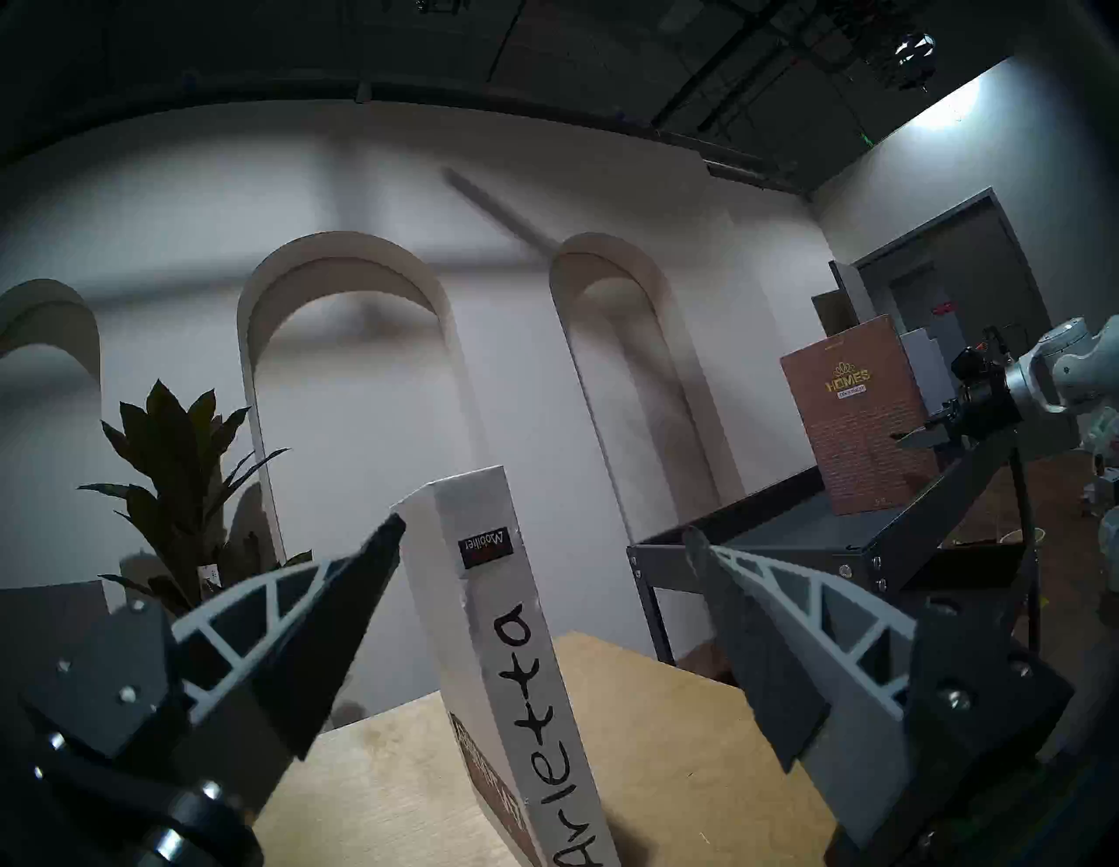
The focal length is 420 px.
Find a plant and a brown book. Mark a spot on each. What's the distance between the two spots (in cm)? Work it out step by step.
Plant: at (172, 444), depth ≈ 96.4 cm
Brown book: at (856, 395), depth ≈ 58.6 cm
Gap across the image ≈ 142.6 cm
Depth gap = 96.4 − 58.6 = 37.8 cm
Distance = √(gap across the image² + depth gap²) = √(142.6² + 37.8²) = 147.5 cm
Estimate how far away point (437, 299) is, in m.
1.82
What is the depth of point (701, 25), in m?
3.49
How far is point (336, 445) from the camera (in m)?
1.60
